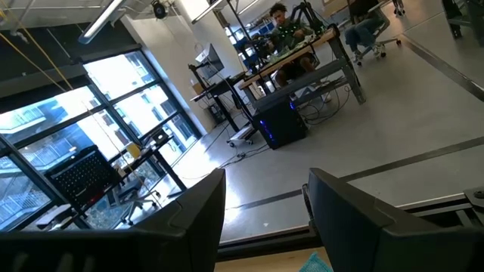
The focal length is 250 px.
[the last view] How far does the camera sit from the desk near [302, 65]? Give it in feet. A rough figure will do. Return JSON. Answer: {"value_ft": 9}
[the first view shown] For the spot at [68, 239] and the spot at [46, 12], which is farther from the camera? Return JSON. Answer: {"value": "spot at [46, 12]"}
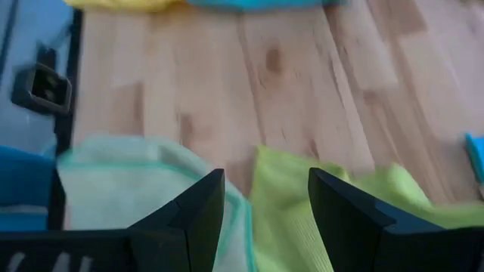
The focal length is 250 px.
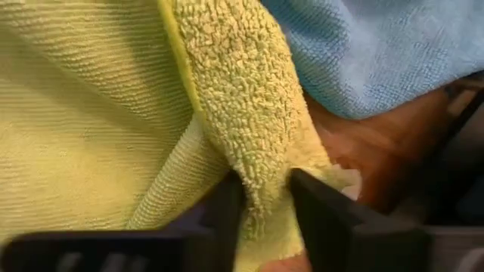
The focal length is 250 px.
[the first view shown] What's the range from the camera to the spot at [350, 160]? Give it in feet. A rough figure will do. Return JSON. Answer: {"value_ft": 6}
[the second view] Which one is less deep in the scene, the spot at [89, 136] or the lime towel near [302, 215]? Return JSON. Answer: {"value": "lime towel near [302, 215]"}
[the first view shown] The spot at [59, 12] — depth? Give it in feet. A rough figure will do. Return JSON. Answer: {"value_ft": 10}
